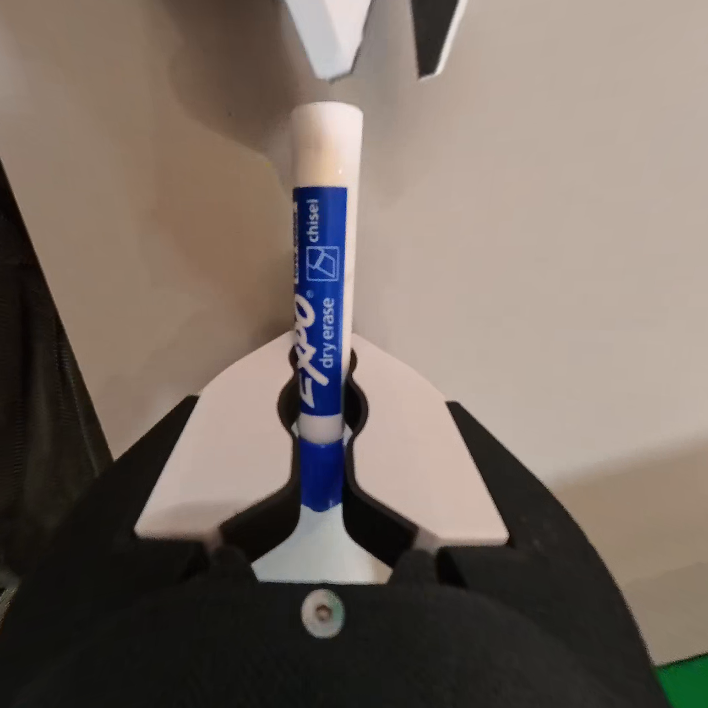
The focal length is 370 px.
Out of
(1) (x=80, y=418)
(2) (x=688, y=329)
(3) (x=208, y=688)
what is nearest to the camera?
(3) (x=208, y=688)

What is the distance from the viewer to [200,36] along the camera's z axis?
124 millimetres

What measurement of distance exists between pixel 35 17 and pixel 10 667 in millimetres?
179

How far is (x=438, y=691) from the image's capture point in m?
0.044

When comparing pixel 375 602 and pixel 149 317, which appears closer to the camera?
pixel 375 602

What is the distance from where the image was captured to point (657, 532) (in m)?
0.202

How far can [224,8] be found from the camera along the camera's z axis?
0.123 m

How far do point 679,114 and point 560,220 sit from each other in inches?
2.23

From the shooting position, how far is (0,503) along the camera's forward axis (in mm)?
199

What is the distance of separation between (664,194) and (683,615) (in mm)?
223

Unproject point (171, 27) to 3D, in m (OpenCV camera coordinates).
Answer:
(-0.063, -0.111, 0.122)

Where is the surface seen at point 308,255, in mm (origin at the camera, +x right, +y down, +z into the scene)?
(-13, -26, 99)

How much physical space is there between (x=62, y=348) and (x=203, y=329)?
12.9 cm

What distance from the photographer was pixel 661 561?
20.7 centimetres

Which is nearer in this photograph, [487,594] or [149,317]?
[487,594]

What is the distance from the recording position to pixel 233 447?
0.259 ft

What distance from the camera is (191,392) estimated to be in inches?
5.94

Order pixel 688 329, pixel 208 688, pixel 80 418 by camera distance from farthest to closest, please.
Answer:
pixel 80 418
pixel 688 329
pixel 208 688

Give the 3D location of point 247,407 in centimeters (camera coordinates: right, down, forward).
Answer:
(-2.8, 1.4, 9.0)

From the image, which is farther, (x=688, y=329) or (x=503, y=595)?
(x=688, y=329)

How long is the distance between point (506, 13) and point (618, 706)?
18.8 cm

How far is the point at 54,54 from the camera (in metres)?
0.118

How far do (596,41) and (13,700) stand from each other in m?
0.227
